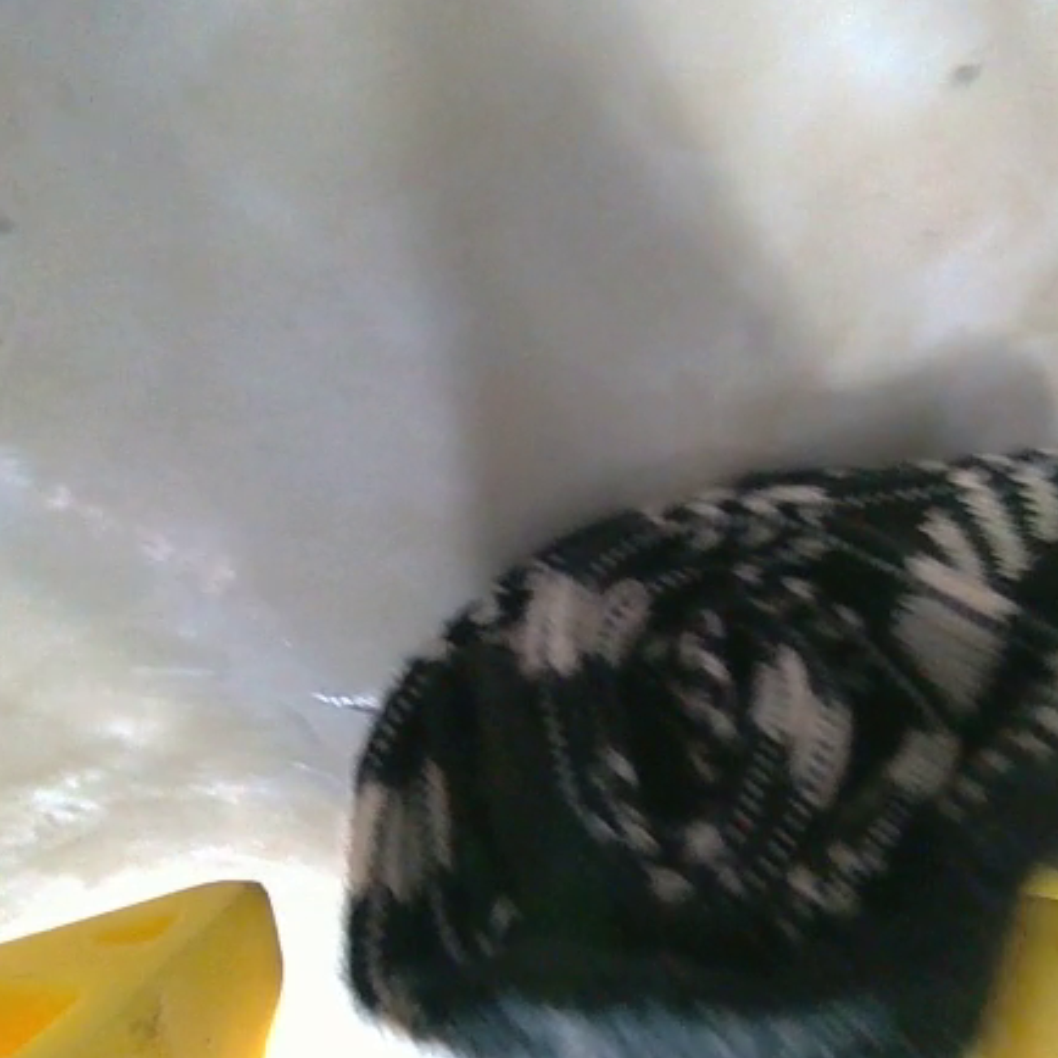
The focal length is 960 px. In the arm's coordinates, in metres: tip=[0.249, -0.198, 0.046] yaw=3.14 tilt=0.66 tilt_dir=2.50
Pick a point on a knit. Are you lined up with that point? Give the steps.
Knit: pixel (715, 798)
Going straight down, the gripper lands at: (482, 706)
Error right in the picture ≈ 0.006 m
Error up in the picture ≈ 0.026 m (measured parallel to the ground, though from here the point appears below the landing spot)
Picture right, in the arm's axes = (cos(yaw), sin(yaw)) = (cos(3.14), sin(3.14)) = (-1.000, 0.002)
Picture up, in the arm's axes = (-sin(yaw), cos(yaw)) = (-0.002, -1.000)
Move = error right × picture right + error up × picture up = 0.006 × (-1.000, 0.002) + 0.026 × (-0.002, -1.000) = (-0.006, -0.026) m
Target = tip + move = (0.249, -0.198) + (-0.006, -0.026) = (0.243, -0.224) m
Distance to move = √((-0.006)² + (-0.026)²) = 0.027 m
Lined up (within 0.02 m)? 0.027 ≥ 0.02, so no
